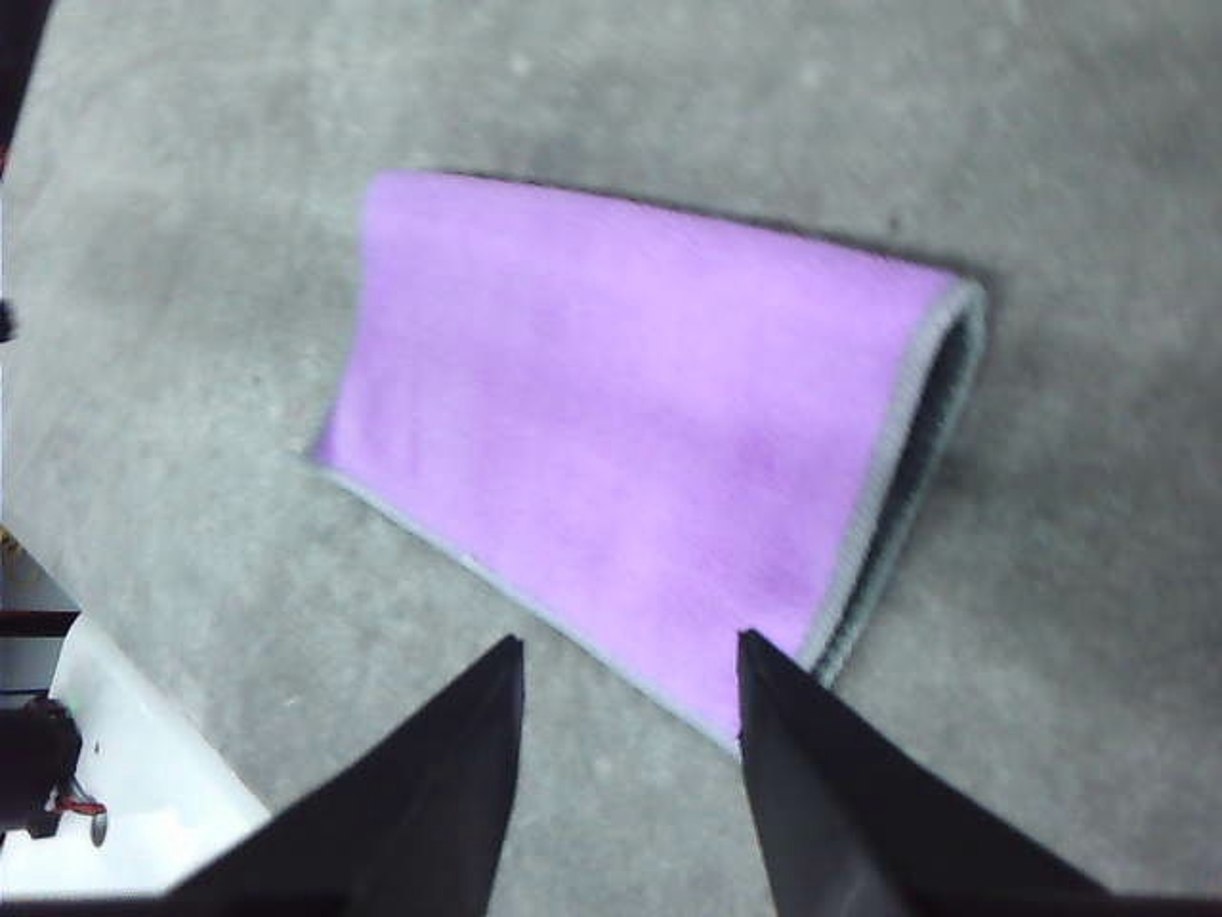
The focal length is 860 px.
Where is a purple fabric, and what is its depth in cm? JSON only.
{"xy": [621, 402], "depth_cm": 25.6}
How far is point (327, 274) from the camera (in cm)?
37.9
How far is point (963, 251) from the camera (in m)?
0.208
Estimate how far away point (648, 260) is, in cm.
24.8
